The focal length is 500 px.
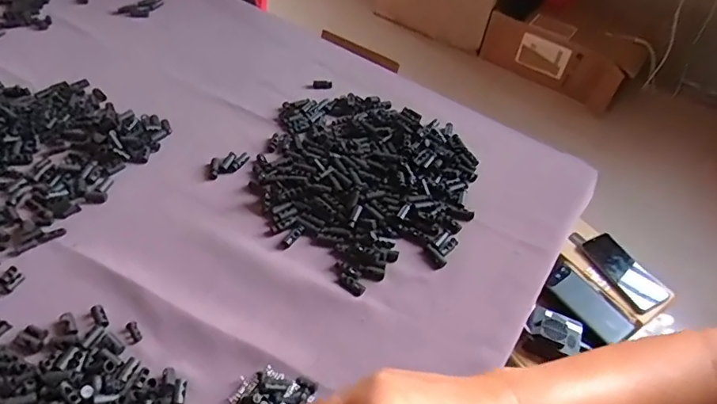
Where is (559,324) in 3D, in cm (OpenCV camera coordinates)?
(32.3, 19.7, 79.9)

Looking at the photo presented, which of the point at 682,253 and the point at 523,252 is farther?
the point at 682,253

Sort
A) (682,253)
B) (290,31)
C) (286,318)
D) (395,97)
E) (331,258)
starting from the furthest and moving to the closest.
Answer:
1. (682,253)
2. (290,31)
3. (395,97)
4. (331,258)
5. (286,318)

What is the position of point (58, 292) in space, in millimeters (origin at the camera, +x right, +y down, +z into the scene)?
(-247, 75, 409)

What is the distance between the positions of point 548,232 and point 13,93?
0.605 m

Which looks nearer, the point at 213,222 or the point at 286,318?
the point at 286,318

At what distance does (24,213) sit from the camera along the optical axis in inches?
18.02

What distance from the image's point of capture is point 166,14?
73.2 cm

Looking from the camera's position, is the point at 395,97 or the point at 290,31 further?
the point at 290,31

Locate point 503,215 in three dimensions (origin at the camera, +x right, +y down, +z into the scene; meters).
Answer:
(0.154, 0.014, 0.528)

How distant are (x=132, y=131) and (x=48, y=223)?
133mm

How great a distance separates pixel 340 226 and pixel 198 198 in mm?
146

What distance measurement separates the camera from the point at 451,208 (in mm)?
511

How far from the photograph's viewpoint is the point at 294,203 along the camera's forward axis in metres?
0.491

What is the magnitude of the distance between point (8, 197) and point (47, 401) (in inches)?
8.76

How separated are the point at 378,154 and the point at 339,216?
10.1 cm

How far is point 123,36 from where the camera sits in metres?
0.685

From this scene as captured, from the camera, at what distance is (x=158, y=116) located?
0.569m

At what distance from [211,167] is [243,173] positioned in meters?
0.035

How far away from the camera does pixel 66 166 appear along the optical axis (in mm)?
498

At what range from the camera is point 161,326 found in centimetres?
39.6

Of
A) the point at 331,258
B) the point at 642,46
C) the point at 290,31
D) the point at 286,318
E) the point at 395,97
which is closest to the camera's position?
the point at 286,318

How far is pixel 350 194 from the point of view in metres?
0.499
